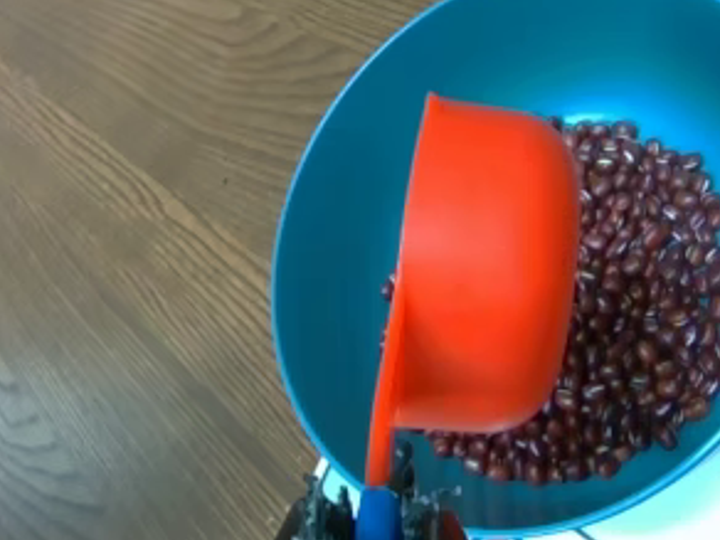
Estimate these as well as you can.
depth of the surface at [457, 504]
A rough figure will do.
23 cm from the camera.
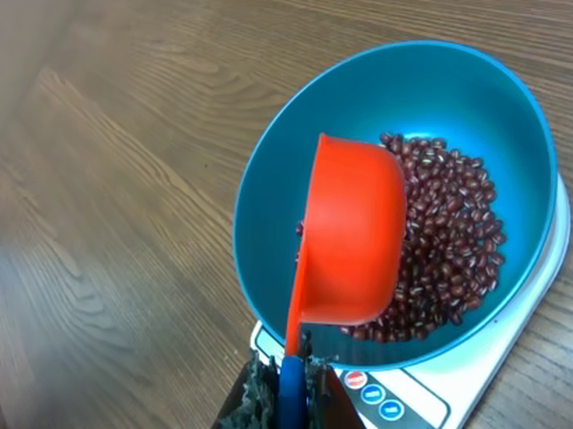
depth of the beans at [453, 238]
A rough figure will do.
24 cm from the camera.
